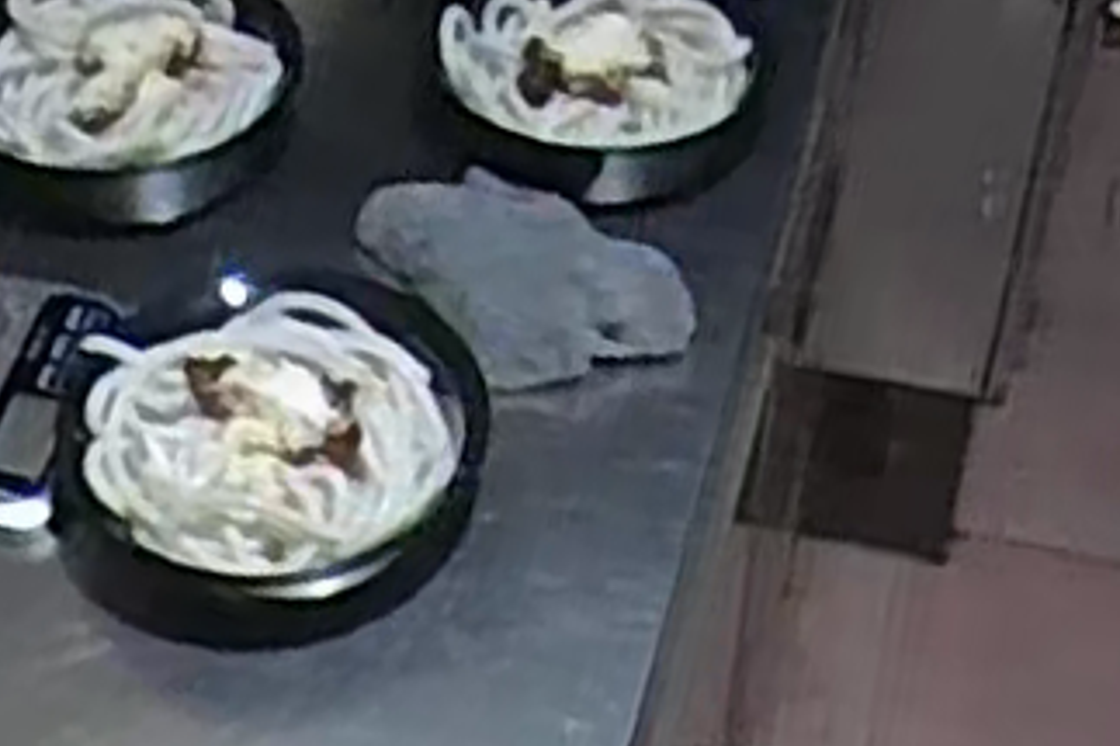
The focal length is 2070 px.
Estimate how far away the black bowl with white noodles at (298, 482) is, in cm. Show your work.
Edges: (59, 457), (486, 457)
True span ≈ 17.6 cm
Span in pixels = 486 - 59 = 427 px
Distance from the camera = focal length · true span / span in pixels = 2070 · 17.6 / 427 = 85.3 cm
